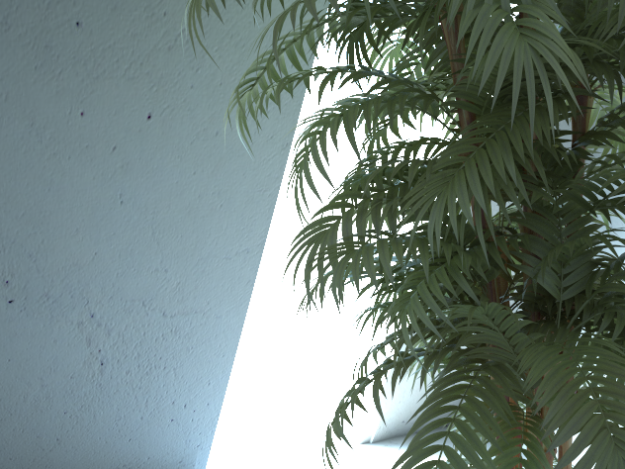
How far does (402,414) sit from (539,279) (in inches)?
88.7

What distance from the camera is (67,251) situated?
227 centimetres

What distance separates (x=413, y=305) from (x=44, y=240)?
126 centimetres

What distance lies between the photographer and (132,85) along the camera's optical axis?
2.04 m

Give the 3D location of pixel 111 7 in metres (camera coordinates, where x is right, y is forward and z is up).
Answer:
(-0.43, 1.90, 0.49)

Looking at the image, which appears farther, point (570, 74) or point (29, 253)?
point (29, 253)

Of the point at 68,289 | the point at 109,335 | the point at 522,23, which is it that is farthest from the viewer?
the point at 109,335

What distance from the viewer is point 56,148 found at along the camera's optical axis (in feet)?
6.78

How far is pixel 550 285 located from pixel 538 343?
128 mm

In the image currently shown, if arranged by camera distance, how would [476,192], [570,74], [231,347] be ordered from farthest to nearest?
1. [231,347]
2. [570,74]
3. [476,192]

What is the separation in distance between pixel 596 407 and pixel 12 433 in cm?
205

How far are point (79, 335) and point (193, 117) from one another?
75 cm

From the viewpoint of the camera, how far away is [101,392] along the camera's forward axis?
267 centimetres

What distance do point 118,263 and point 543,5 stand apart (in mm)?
1570

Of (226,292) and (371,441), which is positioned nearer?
(226,292)

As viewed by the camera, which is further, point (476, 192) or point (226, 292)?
point (226, 292)

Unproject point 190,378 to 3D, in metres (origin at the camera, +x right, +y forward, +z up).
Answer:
(-0.39, 2.80, -0.46)

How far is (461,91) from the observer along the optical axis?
1300mm

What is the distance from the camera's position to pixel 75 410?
2672 millimetres

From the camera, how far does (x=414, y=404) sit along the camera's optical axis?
137 inches

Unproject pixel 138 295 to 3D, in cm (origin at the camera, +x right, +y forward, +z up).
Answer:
(-49, 247, -17)

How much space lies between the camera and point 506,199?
1390mm

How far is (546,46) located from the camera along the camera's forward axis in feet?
3.48
